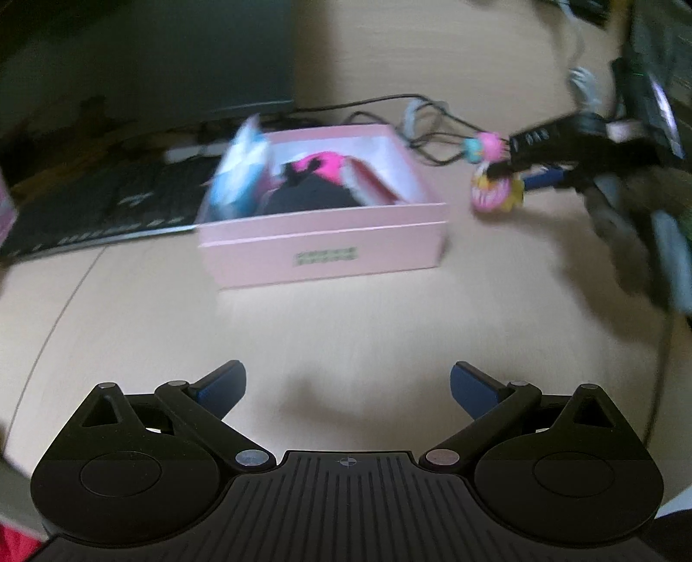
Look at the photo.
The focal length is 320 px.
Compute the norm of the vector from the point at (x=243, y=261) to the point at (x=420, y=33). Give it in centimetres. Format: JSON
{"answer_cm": 42.3}
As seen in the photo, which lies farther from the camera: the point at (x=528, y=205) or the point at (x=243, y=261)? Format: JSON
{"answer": "point at (x=528, y=205)"}
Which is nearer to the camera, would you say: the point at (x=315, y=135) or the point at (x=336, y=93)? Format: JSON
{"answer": "point at (x=315, y=135)"}
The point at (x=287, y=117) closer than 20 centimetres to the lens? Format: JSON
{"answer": false}
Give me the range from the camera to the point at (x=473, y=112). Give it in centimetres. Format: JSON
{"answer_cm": 45.1}
